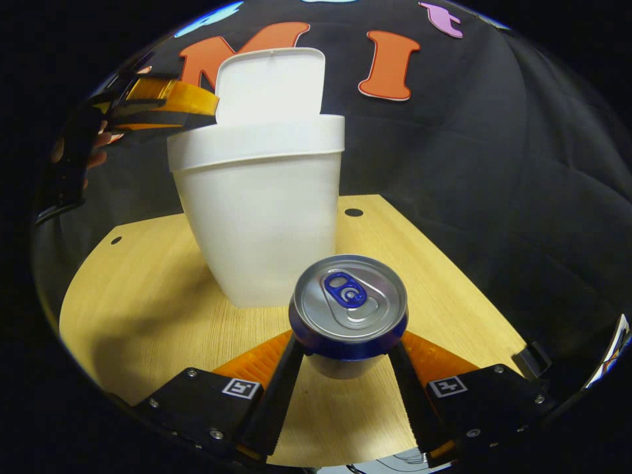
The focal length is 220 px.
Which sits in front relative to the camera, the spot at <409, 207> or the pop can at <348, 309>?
pop can at <348, 309>

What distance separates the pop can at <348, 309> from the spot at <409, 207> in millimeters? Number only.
677

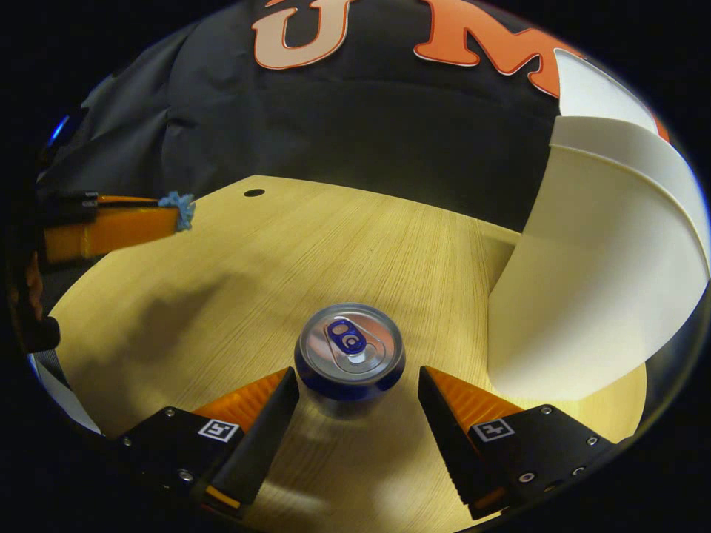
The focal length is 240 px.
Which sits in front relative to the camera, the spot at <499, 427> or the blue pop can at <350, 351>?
spot at <499, 427>

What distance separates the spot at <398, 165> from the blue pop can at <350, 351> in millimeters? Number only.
473

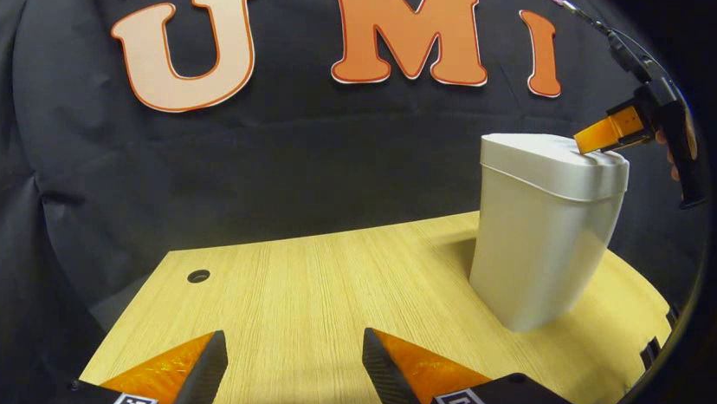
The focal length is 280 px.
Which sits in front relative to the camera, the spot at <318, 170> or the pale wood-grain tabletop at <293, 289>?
pale wood-grain tabletop at <293, 289>

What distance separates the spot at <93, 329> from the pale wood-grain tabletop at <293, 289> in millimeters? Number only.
546

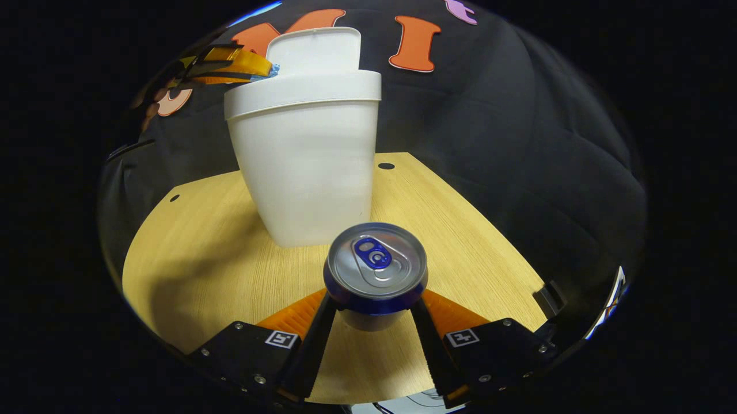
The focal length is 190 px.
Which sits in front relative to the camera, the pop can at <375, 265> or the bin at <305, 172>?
pop can

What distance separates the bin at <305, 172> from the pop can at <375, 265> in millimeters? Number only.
165

